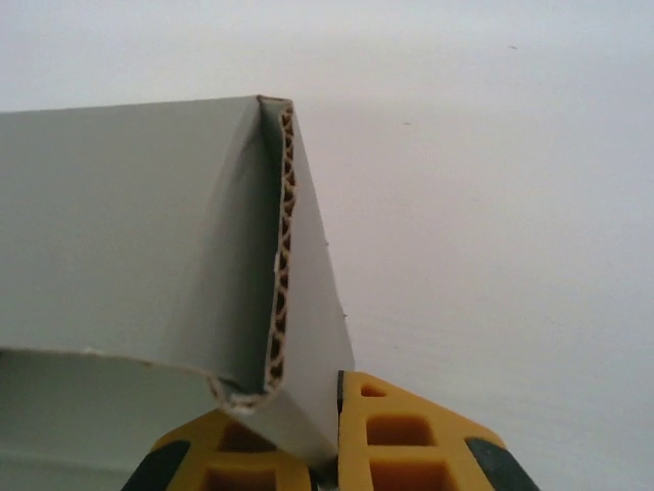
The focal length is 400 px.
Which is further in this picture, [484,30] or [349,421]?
[484,30]

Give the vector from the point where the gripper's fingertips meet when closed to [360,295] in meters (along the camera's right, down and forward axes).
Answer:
(0.014, -0.012, 0.097)

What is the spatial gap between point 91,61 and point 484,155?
0.277m

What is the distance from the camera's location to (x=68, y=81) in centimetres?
27.9

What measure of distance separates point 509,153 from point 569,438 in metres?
0.135

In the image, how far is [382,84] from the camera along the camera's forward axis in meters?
0.240

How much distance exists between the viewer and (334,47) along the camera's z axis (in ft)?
0.843

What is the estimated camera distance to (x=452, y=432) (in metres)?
0.065

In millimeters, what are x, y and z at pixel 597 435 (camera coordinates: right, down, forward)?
(106, 75, 156)

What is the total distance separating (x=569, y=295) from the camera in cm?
17.8

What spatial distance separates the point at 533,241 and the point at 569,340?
4.7cm

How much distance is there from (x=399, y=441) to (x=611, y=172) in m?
0.193

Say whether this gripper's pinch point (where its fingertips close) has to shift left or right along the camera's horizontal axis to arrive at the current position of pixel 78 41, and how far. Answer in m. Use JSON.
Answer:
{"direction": "left", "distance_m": 0.189}

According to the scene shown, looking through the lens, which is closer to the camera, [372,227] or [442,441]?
[442,441]

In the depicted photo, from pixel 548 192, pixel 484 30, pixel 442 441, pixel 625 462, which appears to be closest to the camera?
pixel 442 441

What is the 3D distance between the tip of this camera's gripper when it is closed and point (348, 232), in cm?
11.8

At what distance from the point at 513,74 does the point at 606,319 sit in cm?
14.4

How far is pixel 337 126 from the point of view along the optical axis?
0.231 meters

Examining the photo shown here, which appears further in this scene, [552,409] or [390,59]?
[390,59]

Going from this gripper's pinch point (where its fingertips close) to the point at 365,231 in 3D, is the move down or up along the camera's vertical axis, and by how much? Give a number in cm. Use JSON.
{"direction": "up", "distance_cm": 4.2}

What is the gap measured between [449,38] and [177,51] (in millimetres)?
183

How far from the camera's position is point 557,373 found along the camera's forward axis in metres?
0.166

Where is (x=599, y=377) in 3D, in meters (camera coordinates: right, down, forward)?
(0.112, 0.055, 0.163)

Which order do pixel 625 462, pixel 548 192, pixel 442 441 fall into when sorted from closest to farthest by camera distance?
pixel 442 441
pixel 625 462
pixel 548 192

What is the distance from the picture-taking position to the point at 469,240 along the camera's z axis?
194mm

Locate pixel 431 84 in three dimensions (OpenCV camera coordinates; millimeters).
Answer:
(61, -95, 235)

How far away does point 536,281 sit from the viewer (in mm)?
182
